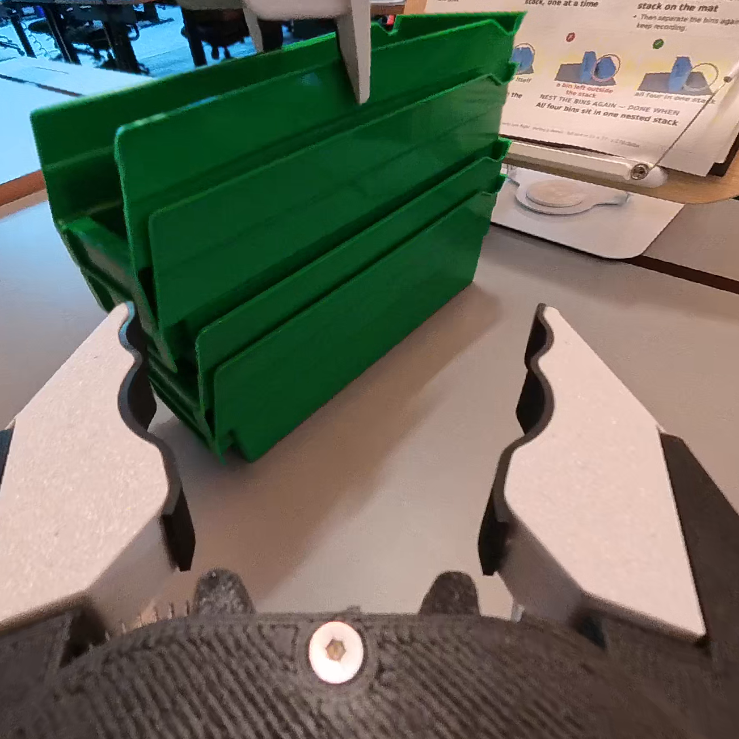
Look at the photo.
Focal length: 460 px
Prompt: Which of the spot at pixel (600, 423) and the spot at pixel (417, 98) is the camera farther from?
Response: the spot at pixel (417, 98)

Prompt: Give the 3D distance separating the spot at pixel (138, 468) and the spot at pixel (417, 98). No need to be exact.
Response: around 26 cm

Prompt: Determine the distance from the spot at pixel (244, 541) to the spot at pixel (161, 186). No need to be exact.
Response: around 20 cm

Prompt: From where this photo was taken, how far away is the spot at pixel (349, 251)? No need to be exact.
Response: around 26 cm

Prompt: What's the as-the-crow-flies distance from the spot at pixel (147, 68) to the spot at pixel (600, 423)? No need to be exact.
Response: around 541 cm

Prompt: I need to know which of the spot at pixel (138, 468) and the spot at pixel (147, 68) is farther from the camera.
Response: the spot at pixel (147, 68)

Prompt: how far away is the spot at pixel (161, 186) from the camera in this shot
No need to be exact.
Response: around 16 cm

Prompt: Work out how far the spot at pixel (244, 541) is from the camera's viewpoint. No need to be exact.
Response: around 27 cm

